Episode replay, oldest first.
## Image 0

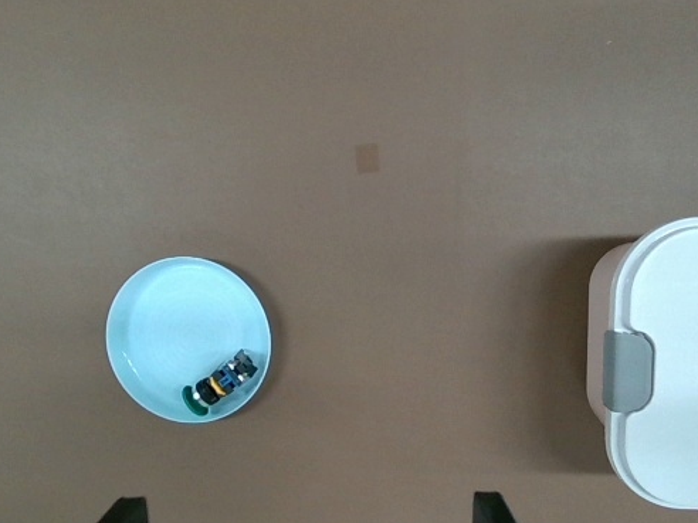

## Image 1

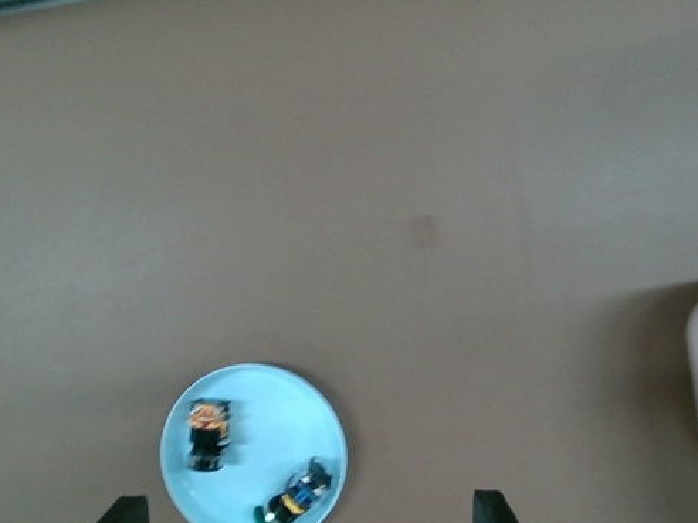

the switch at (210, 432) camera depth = 20.5 inches.
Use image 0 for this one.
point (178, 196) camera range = 23.8 inches.
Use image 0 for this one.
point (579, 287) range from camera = 22.6 inches.
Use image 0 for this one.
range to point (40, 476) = 25.0 inches.
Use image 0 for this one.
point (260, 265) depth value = 23.7 inches.
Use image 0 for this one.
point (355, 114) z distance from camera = 23.0 inches.
